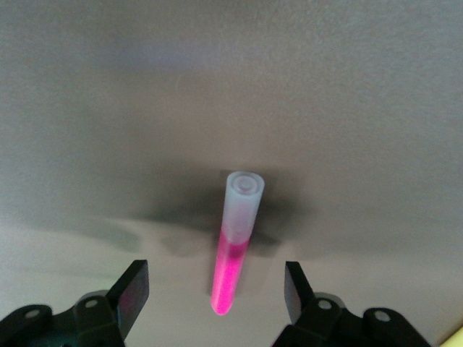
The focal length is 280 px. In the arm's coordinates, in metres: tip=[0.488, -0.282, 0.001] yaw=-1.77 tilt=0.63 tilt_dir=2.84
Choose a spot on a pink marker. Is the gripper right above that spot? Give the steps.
Pink marker: at (244, 186)
Spot straight below the gripper: (216, 280)
Error right in the image ≈ 0.017 m
Error up in the image ≈ 0.075 m
Image right, in the arm's axes = (cos(yaw), sin(yaw)) = (cos(-1.77), sin(-1.77)) = (-0.198, -0.980)
Image up, in the arm's axes = (-sin(yaw), cos(yaw)) = (0.980, -0.198)
Move = error right · image right + error up · image up = 0.017 · (-0.198, -0.980) + 0.075 · (0.980, -0.198) = (0.070, -0.032) m
New position = tip + move = (0.488, -0.282) + (0.070, -0.032) = (0.558, -0.314) m
Length of the move = √(0.070² + (-0.032)²) = 0.077 m
Lined up (within 0.02 m)? 0.077 ≥ 0.02, so no
